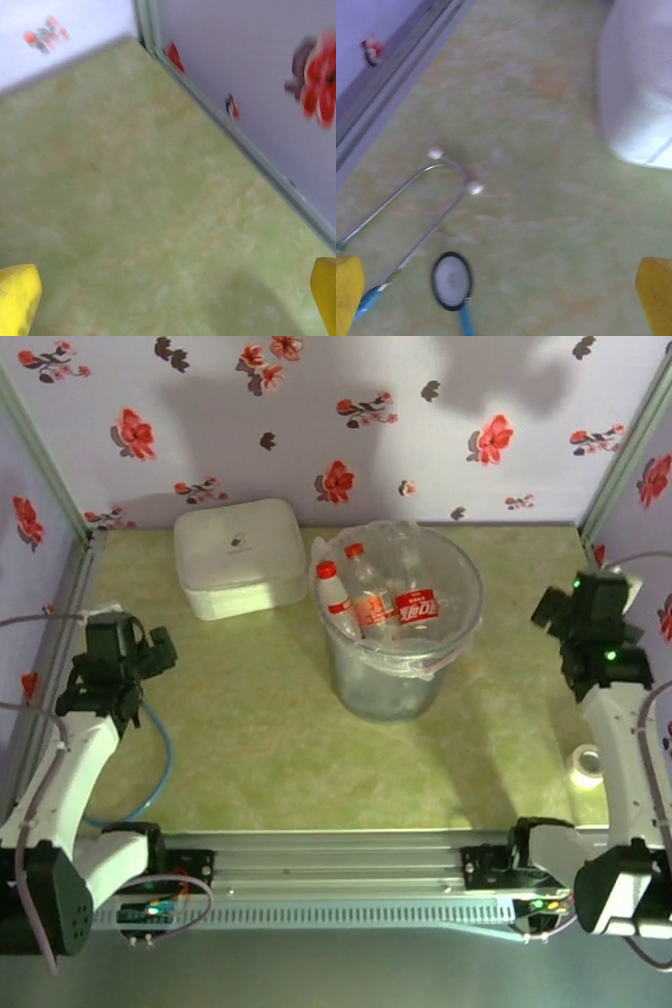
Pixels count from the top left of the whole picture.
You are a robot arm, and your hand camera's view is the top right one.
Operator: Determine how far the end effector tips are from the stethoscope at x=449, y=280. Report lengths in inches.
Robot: Close to 6.2 inches.
